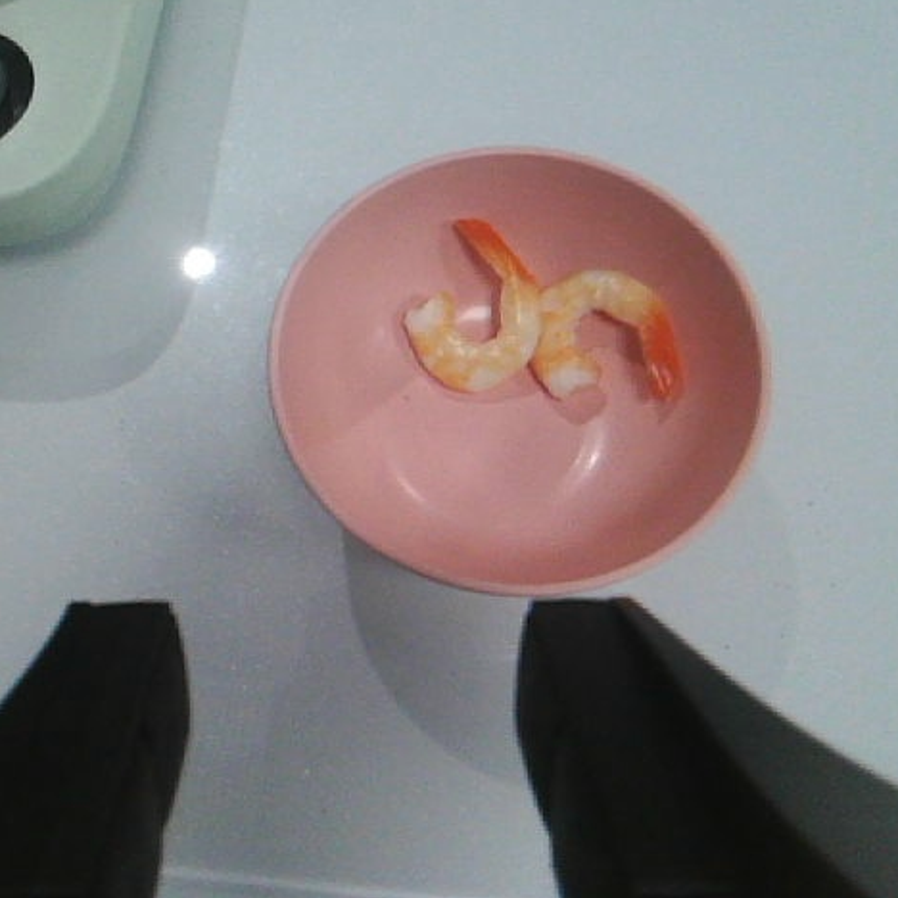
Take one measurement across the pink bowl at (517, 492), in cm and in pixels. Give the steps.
Physical size ~ 13.1 cm
Opposite edges: (297, 260), (737, 480)
Apparent size = sqrt((737 - 297)**2 + (480 - 260)**2) = 492 px
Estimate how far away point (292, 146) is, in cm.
36.0
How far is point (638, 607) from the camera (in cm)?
10.6
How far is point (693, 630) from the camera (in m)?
0.288
